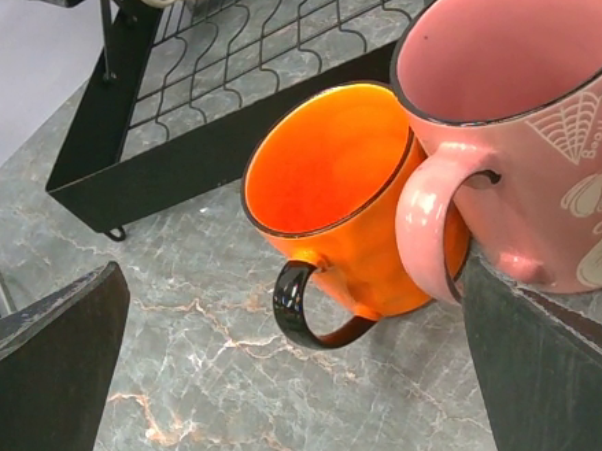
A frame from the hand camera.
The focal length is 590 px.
1. Keeping the pink ghost-print mug near <525, 73> where it is, which way must the orange mug near <336, 159> be moved to reach it, right or left?
A: left B: right
B: right
2. Does moving the gripper forward 8.2 cm result in the fingertips passing the orange mug near <336, 159>?
A: No B: Yes
A: No
3. Would a 8.8 cm advance of the gripper leave its fingertips short of the spot where they're even with the pink ghost-print mug near <525, 73>?
A: Yes B: No
A: Yes
4. The pink ghost-print mug near <525, 73> won't move. To reach it, does the orange mug near <336, 159> go up or down in the image?
A: down B: up
B: up
